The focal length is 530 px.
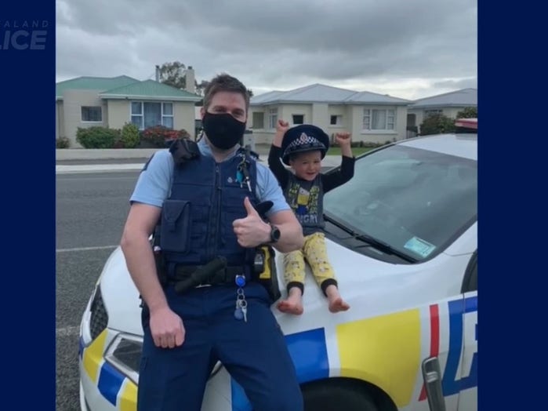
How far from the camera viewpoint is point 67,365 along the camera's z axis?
3481mm

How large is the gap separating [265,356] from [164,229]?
60 cm

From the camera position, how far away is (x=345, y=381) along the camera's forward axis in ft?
6.99

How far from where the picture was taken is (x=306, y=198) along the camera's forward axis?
114 inches

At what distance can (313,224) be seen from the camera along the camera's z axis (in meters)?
2.82

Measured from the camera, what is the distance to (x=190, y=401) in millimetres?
1927

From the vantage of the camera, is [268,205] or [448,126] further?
[448,126]

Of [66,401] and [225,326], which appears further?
[66,401]

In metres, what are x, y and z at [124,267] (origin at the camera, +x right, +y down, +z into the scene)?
(-0.74, 0.30, 2.63)

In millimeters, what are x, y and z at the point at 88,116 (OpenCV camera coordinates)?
(-10816, -5181, 30976)

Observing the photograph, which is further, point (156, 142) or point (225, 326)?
point (156, 142)

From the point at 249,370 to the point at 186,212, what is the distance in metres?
0.62

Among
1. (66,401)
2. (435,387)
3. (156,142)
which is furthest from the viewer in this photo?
(156,142)

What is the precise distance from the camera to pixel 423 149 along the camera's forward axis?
348 centimetres

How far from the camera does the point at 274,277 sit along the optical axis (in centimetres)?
221

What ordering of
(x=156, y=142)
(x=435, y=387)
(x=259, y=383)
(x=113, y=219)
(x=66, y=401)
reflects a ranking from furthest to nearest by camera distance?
(x=156, y=142) → (x=113, y=219) → (x=66, y=401) → (x=435, y=387) → (x=259, y=383)

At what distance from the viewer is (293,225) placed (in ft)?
7.26

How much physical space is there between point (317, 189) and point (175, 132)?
1052 inches

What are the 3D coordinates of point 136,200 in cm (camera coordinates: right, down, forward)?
(-53, -2, 206)

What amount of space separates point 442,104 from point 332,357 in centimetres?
4303

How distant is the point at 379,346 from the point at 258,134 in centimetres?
3760

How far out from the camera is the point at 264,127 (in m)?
42.1

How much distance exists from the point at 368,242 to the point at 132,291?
1.19m
